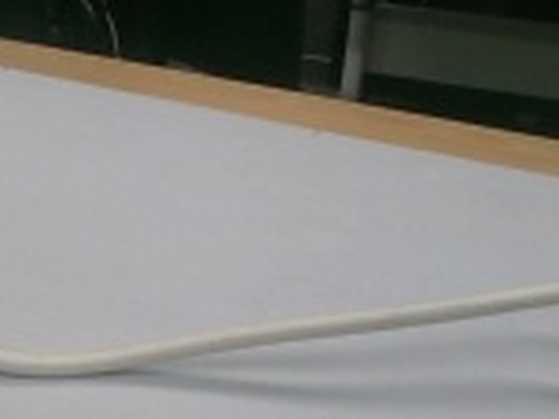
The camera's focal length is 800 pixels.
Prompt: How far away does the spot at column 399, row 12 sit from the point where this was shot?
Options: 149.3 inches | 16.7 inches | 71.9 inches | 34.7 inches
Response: 71.9 inches

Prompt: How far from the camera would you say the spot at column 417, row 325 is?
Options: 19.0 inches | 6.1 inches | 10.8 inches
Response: 10.8 inches

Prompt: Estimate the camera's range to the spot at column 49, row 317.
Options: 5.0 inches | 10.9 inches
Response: 10.9 inches

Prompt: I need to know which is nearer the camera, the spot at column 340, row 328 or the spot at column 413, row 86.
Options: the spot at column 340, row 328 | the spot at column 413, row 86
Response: the spot at column 340, row 328

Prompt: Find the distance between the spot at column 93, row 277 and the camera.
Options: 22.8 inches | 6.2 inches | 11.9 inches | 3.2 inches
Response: 11.9 inches

